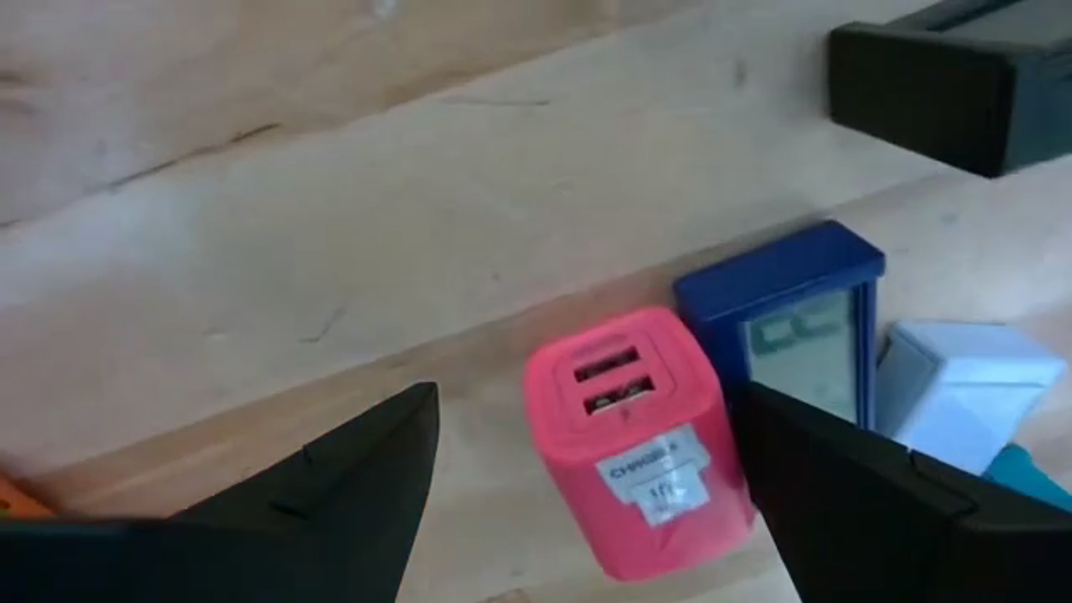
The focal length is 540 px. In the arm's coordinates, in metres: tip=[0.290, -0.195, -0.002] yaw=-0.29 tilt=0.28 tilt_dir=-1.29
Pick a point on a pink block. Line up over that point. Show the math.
Pink block: pixel (637, 444)
Going straight down, the gripper lands at: (591, 401)
Offset right in the image ≈ 0.000 m
Offset up in the image ≈ 0.013 m (measured in the arm's xy plane; from this camera angle, the point appears below the landing spot)
Image right, in the arm's axes = (cos(yaw), sin(yaw)) = (cos(-0.29), sin(-0.29)) = (0.958, -0.286)
Image up, in the arm's axes = (-sin(yaw), cos(yaw)) = (0.286, 0.958)
Move = offset right × image right + offset up × image up = 0.000 × (0.958, -0.286) + 0.013 × (0.286, 0.958) = (0.004, 0.012) m
New position = tip + move = (0.290, -0.195) + (0.004, 0.012) = (0.294, -0.183) m
Length of the move = √(0.004² + 0.012²) = 0.013 m
Lined up before moving (within 0.02 m)? 0.013 < 0.02, so yes
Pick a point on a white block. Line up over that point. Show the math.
White block: pixel (962, 386)
Going straight down, the gripper lands at: (591, 401)
Offset right in the image ≈ 0.078 m
Offset up in the image ≈ 0.000 m
Image right, in the arm's axes = (cos(yaw), sin(yaw)) = (cos(-0.29), sin(-0.29)) = (0.958, -0.286)
Image up, in the arm's axes = (-sin(yaw), cos(yaw)) = (0.286, 0.958)
Move = offset right × image right + offset up × image up = 0.078 × (0.958, -0.286) + 0.000 × (0.286, 0.958) = (0.075, -0.022) m
New position = tip + move = (0.290, -0.195) + (0.075, -0.022) = (0.365, -0.217) m
Length of the move = √(0.075² + (-0.022)²) = 0.078 m
Lined up before moving (within 0.02 m)? 0.078 ≥ 0.02, so no
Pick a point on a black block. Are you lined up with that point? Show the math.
Black block: pixel (955, 84)
Going straight down, the gripper lands at: (591, 401)
Offset right in the image ≈ 0.039 m
Offset up in the image ≈ 0.063 m
Image right, in the arm's axes = (cos(yaw), sin(yaw)) = (cos(-0.29), sin(-0.29)) = (0.958, -0.286)
Image up, in the arm's axes = (-sin(yaw), cos(yaw)) = (0.286, 0.958)
Move = offset right × image right + offset up × image up = 0.039 × (0.958, -0.286) + 0.063 × (0.286, 0.958) = (0.055, 0.049) m
New position = tip + move = (0.290, -0.195) + (0.055, 0.049) = (0.345, -0.146) m
Length of the move = √(0.055² + 0.049²) = 0.074 m
Lined up (within 0.02 m)? 0.074 ≥ 0.02, so no
